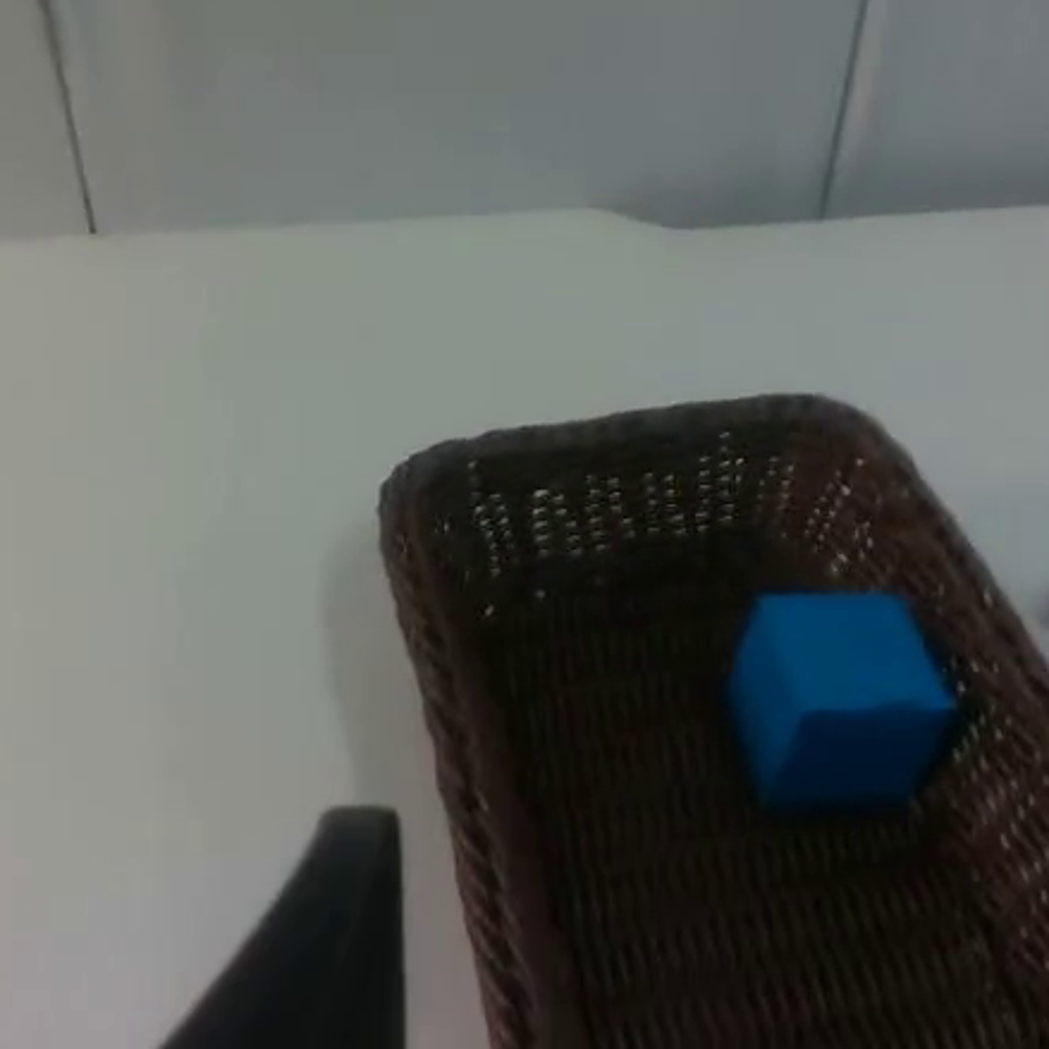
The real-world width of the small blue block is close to 7.4 centimeters.
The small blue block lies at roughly 44.9 centimeters from the camera.
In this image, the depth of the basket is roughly 56.0 centimeters.
